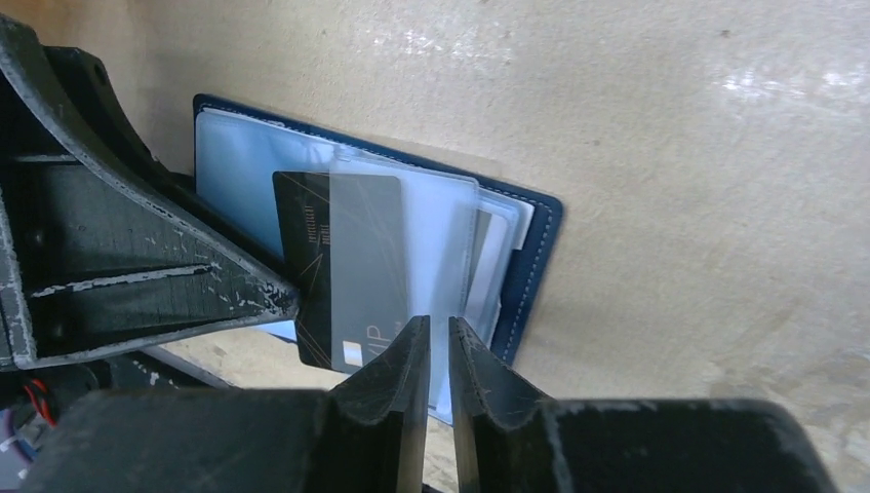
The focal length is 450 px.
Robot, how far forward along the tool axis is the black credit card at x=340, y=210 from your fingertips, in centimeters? 5cm forward.
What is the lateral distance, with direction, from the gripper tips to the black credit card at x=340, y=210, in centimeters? Maybe 4cm left.
